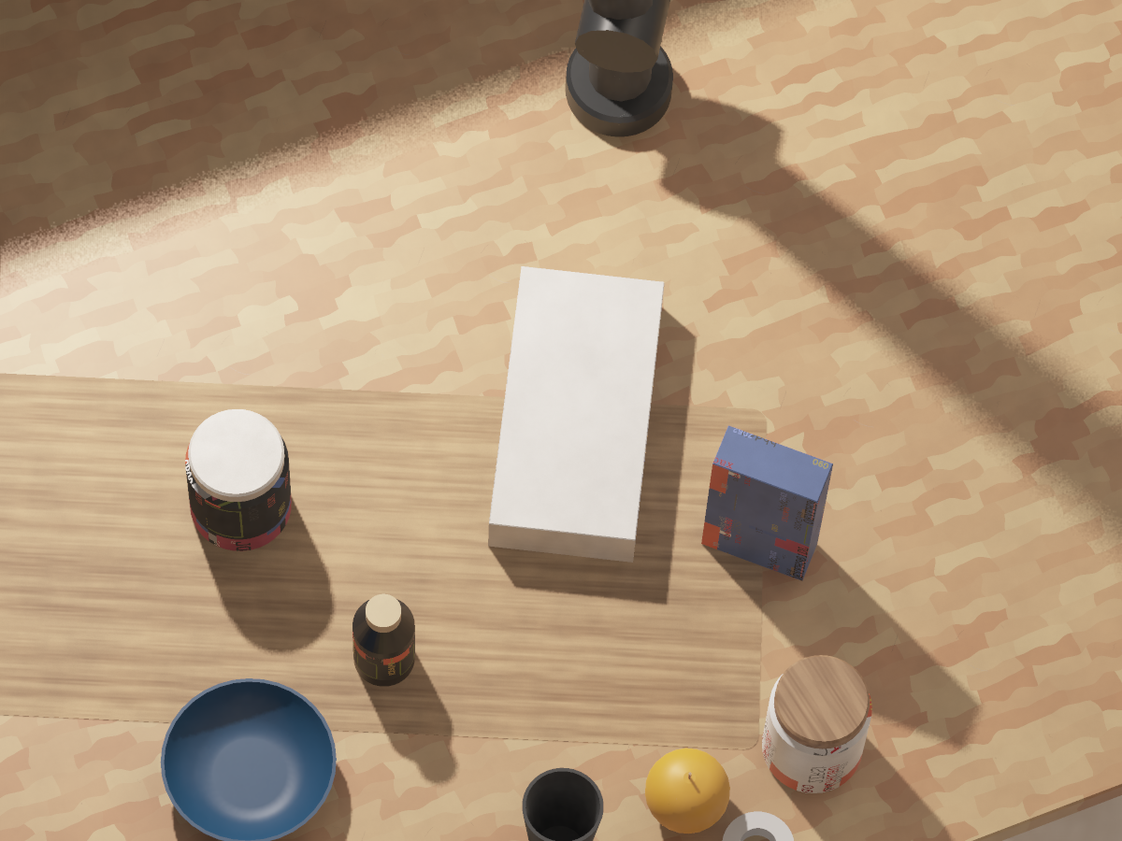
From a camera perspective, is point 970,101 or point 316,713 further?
point 970,101

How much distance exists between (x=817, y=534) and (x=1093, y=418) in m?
0.284

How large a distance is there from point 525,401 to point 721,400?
7.20 inches

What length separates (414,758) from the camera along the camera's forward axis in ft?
13.534

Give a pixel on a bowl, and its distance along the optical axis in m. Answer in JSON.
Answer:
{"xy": [248, 761], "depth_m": 4.115}

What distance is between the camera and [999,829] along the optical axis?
411.3 cm

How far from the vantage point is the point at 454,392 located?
426.4 centimetres

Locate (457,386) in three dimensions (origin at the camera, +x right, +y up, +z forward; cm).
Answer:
(-9.1, 3.0, 426.7)

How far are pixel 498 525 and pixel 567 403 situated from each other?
0.129 meters

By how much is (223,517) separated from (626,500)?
0.348 metres

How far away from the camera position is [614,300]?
167.21 inches

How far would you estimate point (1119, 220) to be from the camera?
435.0cm

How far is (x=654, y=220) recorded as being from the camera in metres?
4.338

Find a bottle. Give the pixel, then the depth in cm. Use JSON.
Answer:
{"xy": [383, 640], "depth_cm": 407.2}

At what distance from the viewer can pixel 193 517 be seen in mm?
4188

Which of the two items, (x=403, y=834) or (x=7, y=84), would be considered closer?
(x=403, y=834)

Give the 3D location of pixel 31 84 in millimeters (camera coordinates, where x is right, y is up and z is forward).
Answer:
(-479, 304, 4376)

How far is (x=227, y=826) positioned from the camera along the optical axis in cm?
408.1
